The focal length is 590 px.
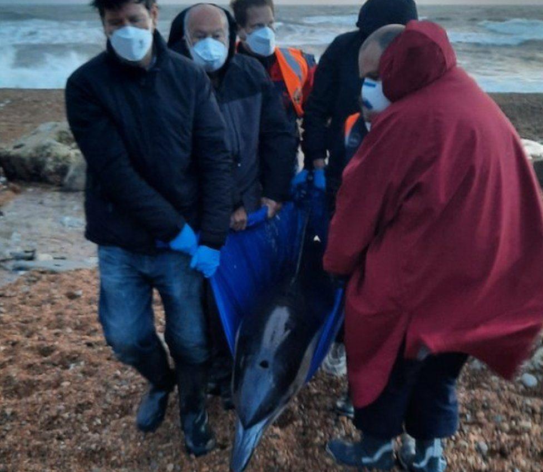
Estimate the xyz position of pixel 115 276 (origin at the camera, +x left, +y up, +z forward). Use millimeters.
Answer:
(625, -163, 2385)

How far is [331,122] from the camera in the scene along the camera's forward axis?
10.8ft

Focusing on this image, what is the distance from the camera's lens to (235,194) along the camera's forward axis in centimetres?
266

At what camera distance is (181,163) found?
227 cm

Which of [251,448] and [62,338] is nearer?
[251,448]

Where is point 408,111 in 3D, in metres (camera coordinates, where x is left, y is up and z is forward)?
(-0.42, 0.38, 1.80)

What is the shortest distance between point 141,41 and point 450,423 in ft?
6.11

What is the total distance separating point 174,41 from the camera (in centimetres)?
286

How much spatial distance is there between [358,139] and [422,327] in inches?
36.2

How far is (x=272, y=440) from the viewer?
8.82 feet

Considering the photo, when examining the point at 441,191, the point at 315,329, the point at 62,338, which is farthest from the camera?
the point at 62,338

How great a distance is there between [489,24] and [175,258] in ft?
122

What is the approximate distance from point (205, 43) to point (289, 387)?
151cm

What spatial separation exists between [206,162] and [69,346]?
1.72 m

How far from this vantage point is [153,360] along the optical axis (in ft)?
8.46

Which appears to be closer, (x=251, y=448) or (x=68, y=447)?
(x=251, y=448)

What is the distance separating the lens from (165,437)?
9.01ft

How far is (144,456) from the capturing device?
265cm

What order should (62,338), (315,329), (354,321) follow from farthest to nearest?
(62,338) → (315,329) → (354,321)

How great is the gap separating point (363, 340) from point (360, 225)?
43 cm

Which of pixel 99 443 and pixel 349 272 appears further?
pixel 99 443

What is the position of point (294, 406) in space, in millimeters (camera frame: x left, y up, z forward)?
(-113, -836, 2912)

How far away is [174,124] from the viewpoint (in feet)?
7.22
